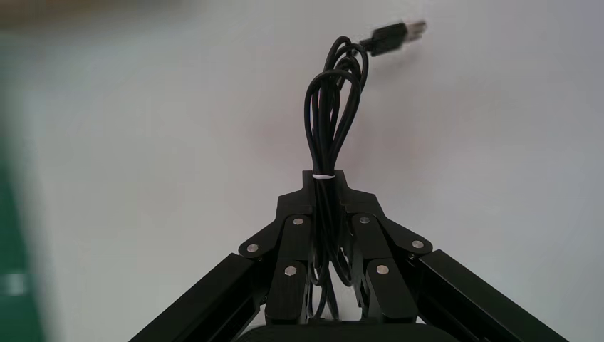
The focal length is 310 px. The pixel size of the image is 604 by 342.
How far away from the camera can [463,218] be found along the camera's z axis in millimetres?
219

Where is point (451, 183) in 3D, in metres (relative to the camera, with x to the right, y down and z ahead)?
(0.106, 0.006, 0.220)

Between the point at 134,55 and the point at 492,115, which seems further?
the point at 134,55

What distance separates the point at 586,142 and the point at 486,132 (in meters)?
0.056

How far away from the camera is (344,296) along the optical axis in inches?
9.87

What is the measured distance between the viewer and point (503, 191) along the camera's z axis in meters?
0.210

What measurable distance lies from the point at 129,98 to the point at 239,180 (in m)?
0.148

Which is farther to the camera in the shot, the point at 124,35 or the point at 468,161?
the point at 124,35

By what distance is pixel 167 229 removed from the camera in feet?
1.009

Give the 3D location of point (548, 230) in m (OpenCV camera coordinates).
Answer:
(0.162, 0.037, 0.202)

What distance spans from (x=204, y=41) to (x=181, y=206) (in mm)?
154

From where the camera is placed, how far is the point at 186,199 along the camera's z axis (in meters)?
0.297

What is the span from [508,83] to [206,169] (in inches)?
9.74

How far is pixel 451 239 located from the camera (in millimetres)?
223

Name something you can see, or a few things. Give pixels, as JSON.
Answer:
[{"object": "USB cable", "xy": [330, 114]}]

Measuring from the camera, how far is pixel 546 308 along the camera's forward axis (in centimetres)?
20.7

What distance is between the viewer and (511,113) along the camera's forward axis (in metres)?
0.205
